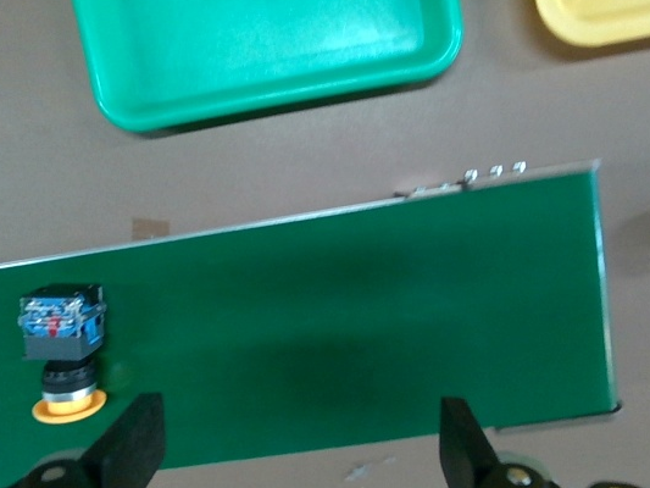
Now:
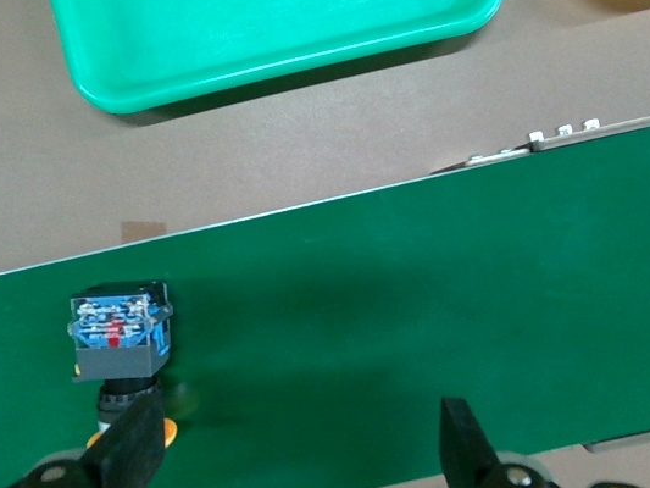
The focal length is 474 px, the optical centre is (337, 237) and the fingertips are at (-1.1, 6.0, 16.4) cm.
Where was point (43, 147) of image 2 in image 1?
[70, 152]
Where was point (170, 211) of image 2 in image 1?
[173, 211]
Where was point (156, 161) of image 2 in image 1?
[164, 169]
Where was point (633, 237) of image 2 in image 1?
[544, 262]
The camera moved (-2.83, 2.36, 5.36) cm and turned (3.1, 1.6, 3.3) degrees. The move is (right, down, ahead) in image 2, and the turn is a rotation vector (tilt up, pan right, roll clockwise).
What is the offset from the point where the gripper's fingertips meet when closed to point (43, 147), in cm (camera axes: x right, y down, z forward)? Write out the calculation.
Same point in image 1: (70, 152)
Lens distortion: small
With the camera's turn undone = (70, 152) rotated by (-3.1, -1.6, -3.3) degrees = (51, 193)
Parallax in y = 193 - 147 = 46 px
Pixels from centre = 193 - 237 = -44 px
Depth = (focal length * move down - pixels from centre * move ahead) / parallax = (474 * 2.36 - (-44) * 5.36) / 46 = (1118.64 - (-235.84)) / 46 = 1354.48 / 46 = 29.4 cm
Right of the camera: about -18.5 cm
Down from the camera: about -5.7 cm
Offset = (right, down, depth) - fingertips = (-18.5, -5.7, 29.4) - (-1.1, 6.0, 16.4) = (-17.4, -11.7, 13.0) cm
Between the fingers? no
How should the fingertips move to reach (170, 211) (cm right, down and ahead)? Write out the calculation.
Same point in image 1: (173, 211)
Lens distortion: small
With the camera's turn undone = (173, 211) rotated by (-3.1, -1.6, -3.3) degrees = (158, 246)
Parallax in y = 246 - 211 = 35 px
Pixels from centre = 246 - 237 = 9 px
Depth = (focal length * move down - pixels from centre * move ahead) / parallax = (474 * 2.36 - 9 * 5.36) / 35 = (1118.64 - 48.24) / 35 = 1070.4 / 35 = 30.6 cm
Right of the camera = (x - centre x) * depth / focal length = (170 - 337) * 30.6 / 474 = -10.8 cm
Down from the camera = (y - centre y) * depth / focal length = (211 - 237) * 30.6 / 474 = -1.7 cm
Offset = (right, down, depth) - fingertips = (-10.8, -1.7, 30.6) - (-1.1, 6.0, 16.4) = (-9.7, -7.7, 14.2) cm
Between the fingers? no
